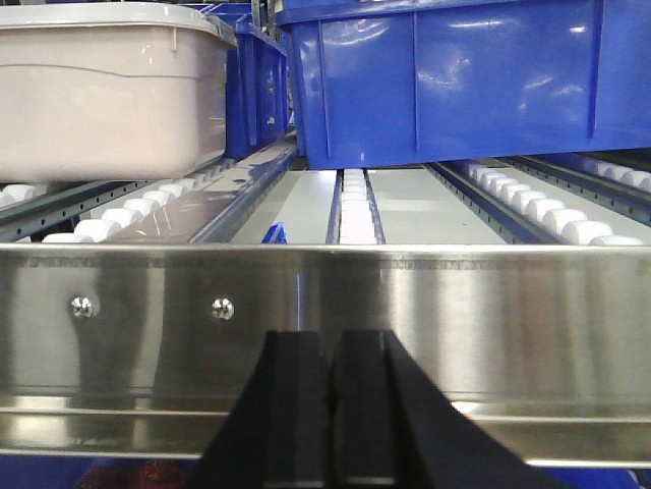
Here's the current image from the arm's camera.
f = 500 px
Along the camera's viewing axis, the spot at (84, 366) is twenty-one centimetres out.
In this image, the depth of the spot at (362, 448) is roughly eight centimetres.
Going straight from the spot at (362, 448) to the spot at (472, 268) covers thirteen centimetres.
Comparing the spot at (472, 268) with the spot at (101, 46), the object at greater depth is the spot at (101, 46).
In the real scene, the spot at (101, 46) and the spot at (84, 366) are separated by thirty-two centimetres, point to point.
